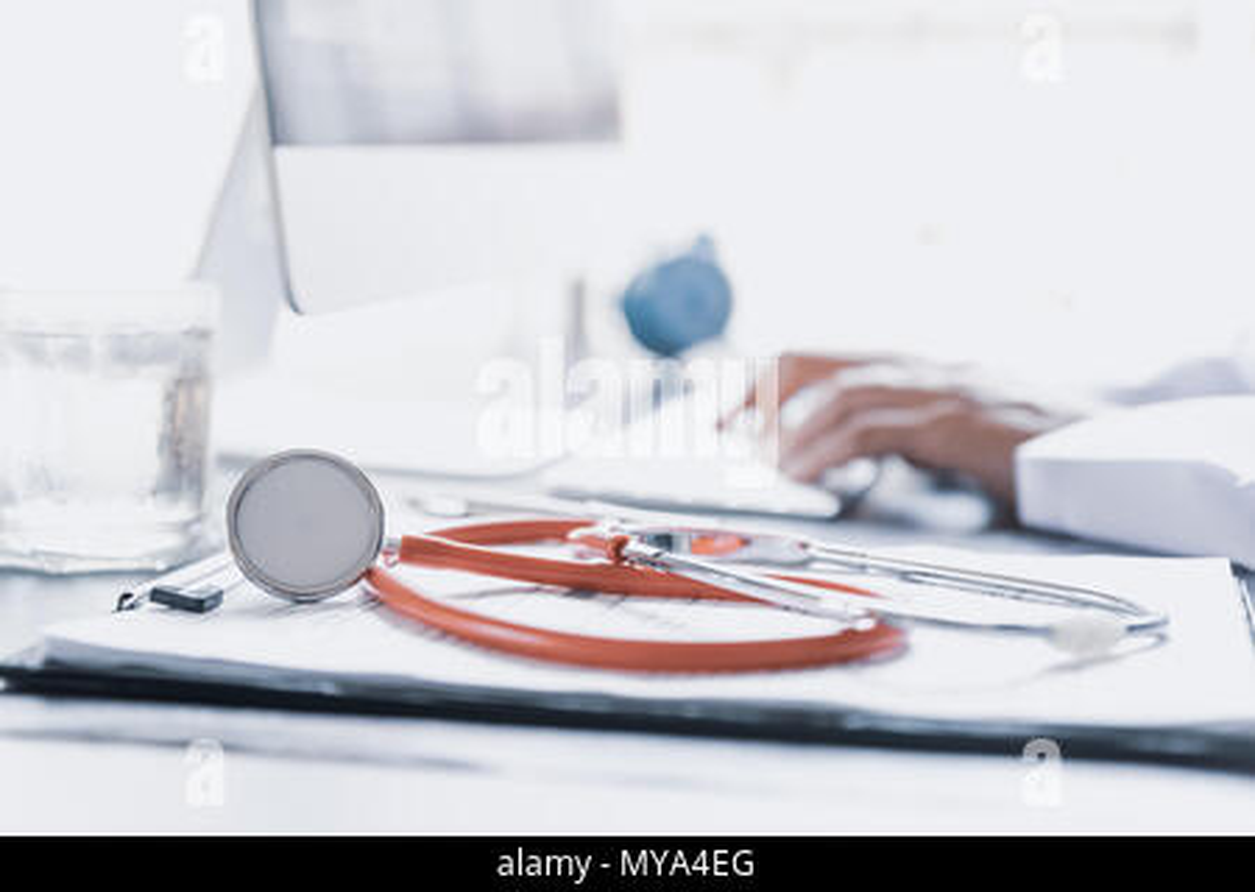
**Question:** depth of the stethoscope chest piece
Report lengths in inches. Answer in a sentence.
**Answer:** From the look of it, the stethoscope chest piece is 26.7 inches from the camera.

**Question:** From the camera, how far is the red stethoscope, in inches? Answer in a sentence.
**Answer:** Looking through the camera, the red stethoscope is about 26.6 inches away.

**Question:** What's the distance to the stethoscope metal ear tube at [1063, 634] from the camera position, in inches? Answer in a sentence.
**Answer:** The stethoscope metal ear tube at [1063, 634] has a depth from the camera of 24.4 inches.

**Question:** quick q: point [110, 662] farther from cam than the blue spherical object? (yes/no)
**Answer:** No.

**Question:** From this vantage point, how far off is point [506, 168], in inches? Answer in a sentence.
**Answer:** Point [506, 168] sits 41.3 inches from the camera.

**Question:** What distance is point [383, 695] from the camera at, in inches? Answer in a sentence.
**Answer:** The range from the camera to point [383, 695] is 23.5 inches.

**Question:** How far does point [522, 692] lie from the point of view of this shot, in inches? Answer in a sentence.
**Answer:** The camera depth at point [522, 692] is 23.2 inches.

**Question:** Let me check the distance from point [506, 168] to the blue spherical object at [679, 302]. Report lengths in inches. Answer in a sentence.
**Answer:** Point [506, 168] and the blue spherical object at [679, 302] sit about 11.3 inches from each other.

